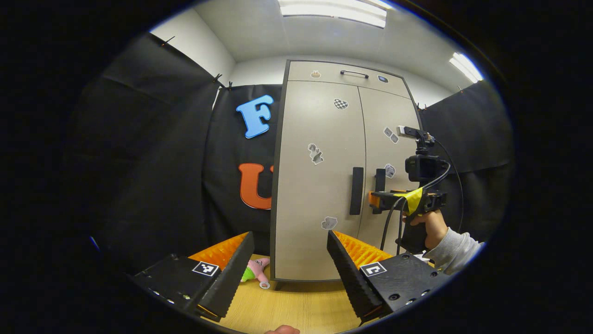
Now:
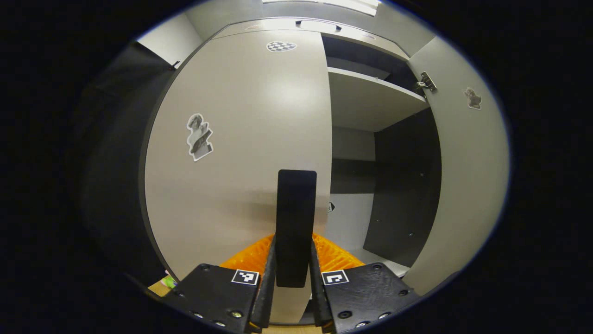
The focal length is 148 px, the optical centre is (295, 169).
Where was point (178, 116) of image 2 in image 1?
[300, 143]
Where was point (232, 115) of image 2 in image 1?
[329, 147]
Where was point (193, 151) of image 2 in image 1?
[314, 160]
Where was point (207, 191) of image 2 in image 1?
[322, 175]
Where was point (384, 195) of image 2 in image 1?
hidden
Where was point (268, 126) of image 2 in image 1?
[344, 152]
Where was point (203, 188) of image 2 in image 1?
[320, 174]
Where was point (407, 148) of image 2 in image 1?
hidden
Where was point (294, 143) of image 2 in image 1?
[352, 158]
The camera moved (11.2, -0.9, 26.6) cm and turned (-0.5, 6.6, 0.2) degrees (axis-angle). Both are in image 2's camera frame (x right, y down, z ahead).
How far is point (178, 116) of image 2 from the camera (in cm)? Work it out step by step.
Same point in image 1: (300, 143)
Lens distortion: too large to triangulate
Depth by eye ≈ 12.9 cm
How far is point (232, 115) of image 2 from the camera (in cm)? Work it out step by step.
Same point in image 1: (329, 147)
Lens distortion: too large to triangulate
Depth by eye ≈ 13.4 cm
